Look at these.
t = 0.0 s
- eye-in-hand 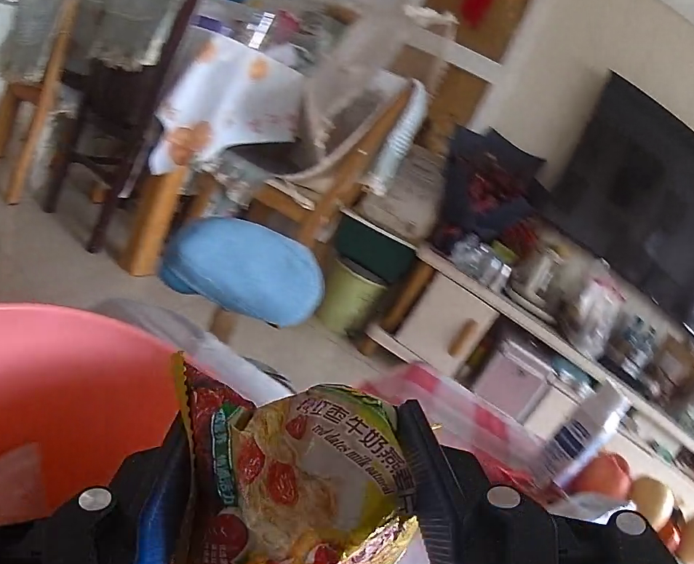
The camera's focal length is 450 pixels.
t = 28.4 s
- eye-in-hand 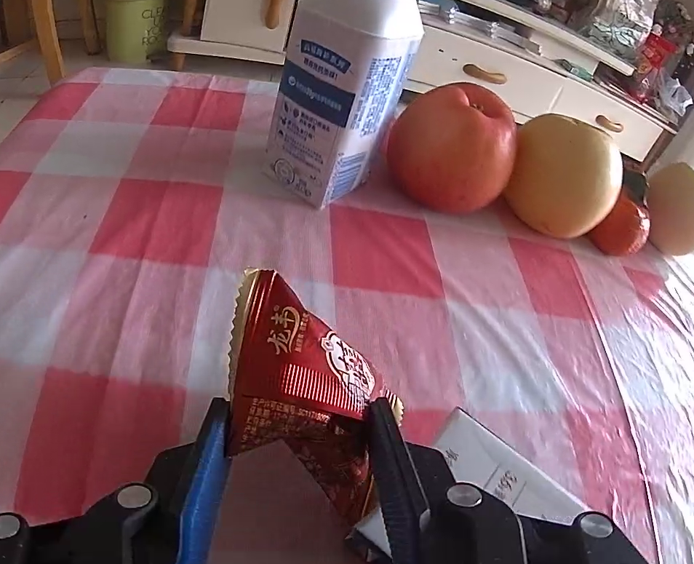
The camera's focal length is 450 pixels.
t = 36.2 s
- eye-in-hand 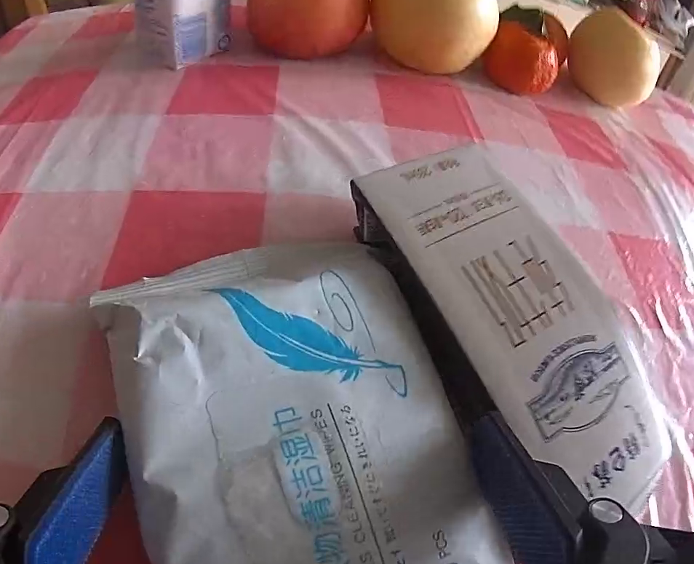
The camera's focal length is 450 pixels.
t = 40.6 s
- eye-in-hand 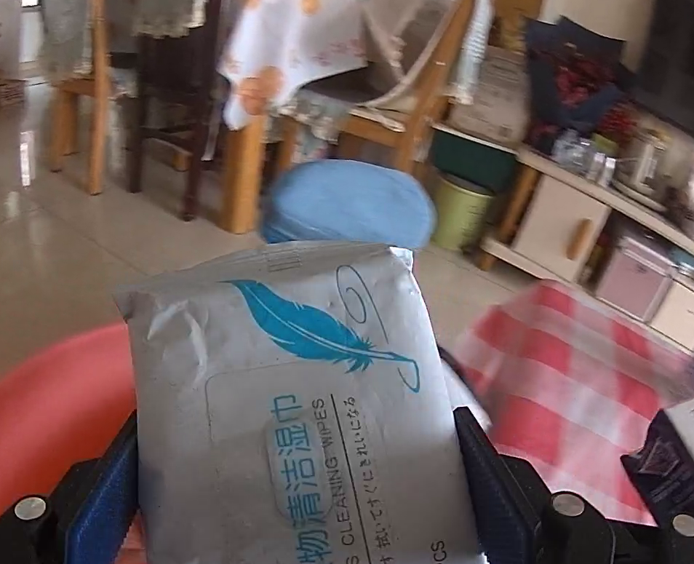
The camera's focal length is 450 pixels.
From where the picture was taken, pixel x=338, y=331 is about 11.3 centimeters away.
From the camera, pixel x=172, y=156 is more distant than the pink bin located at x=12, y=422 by 152.1 centimeters.
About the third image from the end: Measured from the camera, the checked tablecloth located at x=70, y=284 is 16.3 centimeters away.
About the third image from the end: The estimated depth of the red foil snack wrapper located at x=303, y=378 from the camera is 11.1 centimeters.
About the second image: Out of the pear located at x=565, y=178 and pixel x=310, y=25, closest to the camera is pixel x=310, y=25.
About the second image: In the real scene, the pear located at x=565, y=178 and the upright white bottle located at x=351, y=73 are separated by 14.5 centimeters, point to point.
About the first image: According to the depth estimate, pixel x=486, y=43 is 159.7 centimeters from the camera.
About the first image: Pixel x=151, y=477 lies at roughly 7.8 centimeters from the camera.
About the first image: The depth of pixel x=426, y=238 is 161.5 centimeters.
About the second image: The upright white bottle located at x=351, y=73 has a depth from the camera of 17.6 centimeters.
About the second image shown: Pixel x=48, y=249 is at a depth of 17.1 centimeters.
